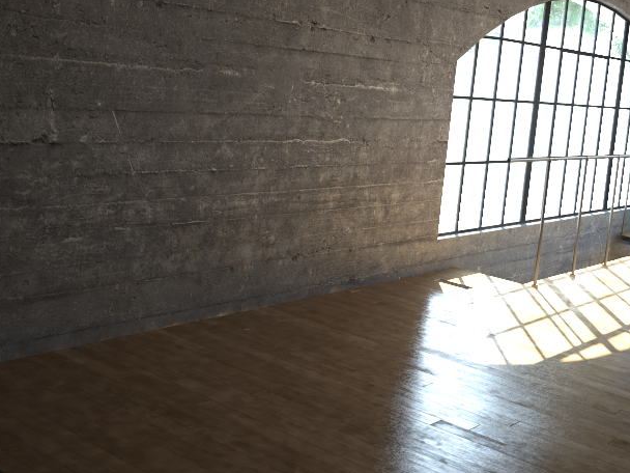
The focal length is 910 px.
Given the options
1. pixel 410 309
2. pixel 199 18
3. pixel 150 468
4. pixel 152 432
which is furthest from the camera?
pixel 410 309

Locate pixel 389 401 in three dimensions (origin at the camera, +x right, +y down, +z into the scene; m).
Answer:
(0.29, 0.64, 3.65)

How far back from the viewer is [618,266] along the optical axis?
6.72 metres

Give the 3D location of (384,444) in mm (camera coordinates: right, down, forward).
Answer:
(246, 713, 3247)

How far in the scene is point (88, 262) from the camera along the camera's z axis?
3950mm

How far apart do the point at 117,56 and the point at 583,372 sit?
98.2 inches

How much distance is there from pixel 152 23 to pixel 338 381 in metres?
1.70

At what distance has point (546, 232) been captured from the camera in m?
7.14

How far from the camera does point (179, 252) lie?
4314 mm

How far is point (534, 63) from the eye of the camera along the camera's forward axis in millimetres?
33405

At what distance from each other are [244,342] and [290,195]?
921 mm

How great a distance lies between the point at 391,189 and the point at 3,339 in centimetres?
249

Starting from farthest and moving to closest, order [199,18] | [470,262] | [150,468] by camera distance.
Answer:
[470,262] → [199,18] → [150,468]

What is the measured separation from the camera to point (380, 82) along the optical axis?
5.18 meters

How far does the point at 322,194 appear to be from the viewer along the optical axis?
4.99 m

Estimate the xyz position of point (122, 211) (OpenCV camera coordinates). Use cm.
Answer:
(-82, -11, 402)

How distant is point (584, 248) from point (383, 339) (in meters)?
3.88

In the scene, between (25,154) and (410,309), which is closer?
(25,154)

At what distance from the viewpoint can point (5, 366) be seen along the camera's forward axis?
146 inches

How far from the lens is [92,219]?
3915 millimetres

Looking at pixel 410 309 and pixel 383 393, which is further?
pixel 410 309

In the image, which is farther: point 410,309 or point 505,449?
point 410,309

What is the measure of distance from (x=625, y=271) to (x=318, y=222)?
2.73m
